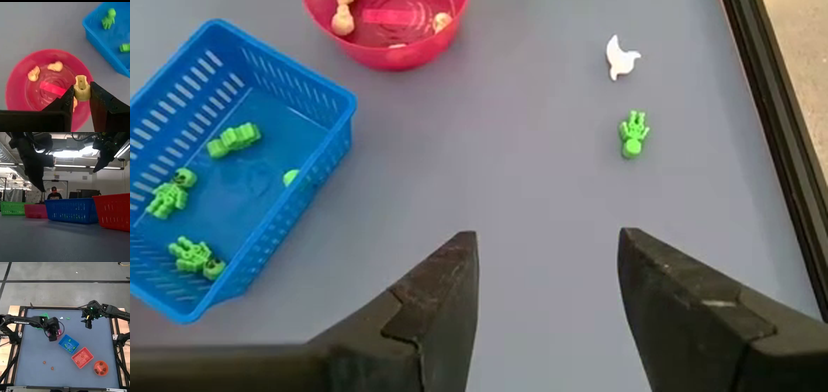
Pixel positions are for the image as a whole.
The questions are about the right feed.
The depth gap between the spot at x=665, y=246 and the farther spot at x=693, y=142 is 0.243 m.
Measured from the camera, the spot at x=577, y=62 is 0.351 m away.
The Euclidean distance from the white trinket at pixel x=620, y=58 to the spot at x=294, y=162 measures 0.250 m.
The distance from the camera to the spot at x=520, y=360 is 0.291 m.
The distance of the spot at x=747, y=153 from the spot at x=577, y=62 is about 0.146 m.
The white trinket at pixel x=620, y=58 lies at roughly 0.343 m from the camera.
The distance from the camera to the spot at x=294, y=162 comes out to 0.321 m.
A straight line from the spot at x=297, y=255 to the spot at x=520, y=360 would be 0.159 m long.
